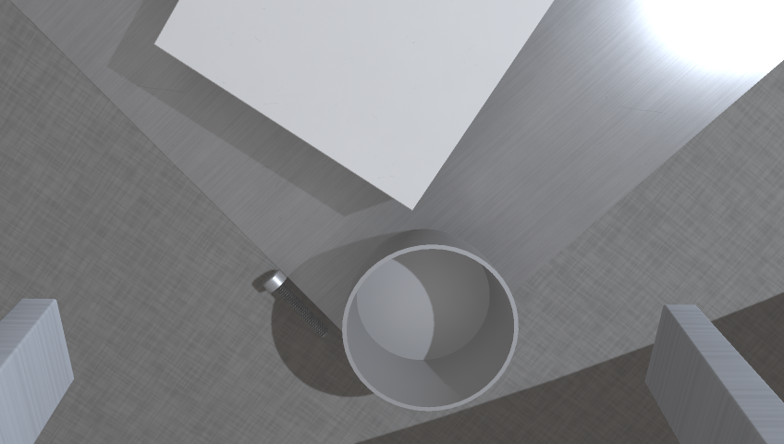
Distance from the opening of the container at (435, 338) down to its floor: 59 mm
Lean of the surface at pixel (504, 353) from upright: 3 degrees
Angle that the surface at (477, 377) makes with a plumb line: 2 degrees
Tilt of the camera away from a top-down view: 13 degrees
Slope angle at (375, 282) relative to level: 0 degrees
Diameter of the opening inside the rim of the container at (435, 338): 100 mm
